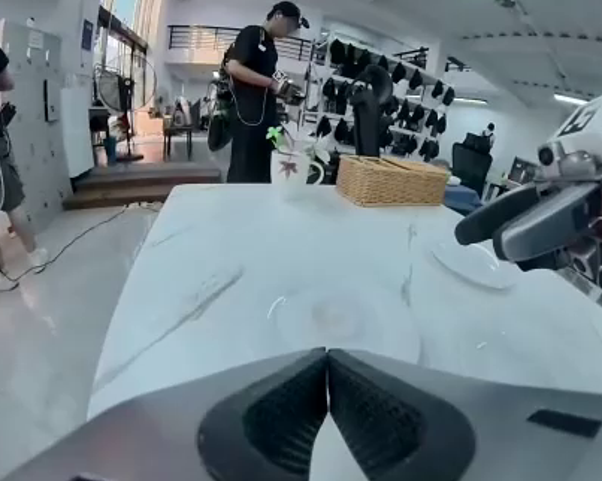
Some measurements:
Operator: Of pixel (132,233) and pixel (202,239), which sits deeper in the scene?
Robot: pixel (132,233)
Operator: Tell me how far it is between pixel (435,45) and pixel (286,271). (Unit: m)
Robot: 4.52 metres
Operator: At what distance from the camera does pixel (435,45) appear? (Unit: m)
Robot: 2.56 metres
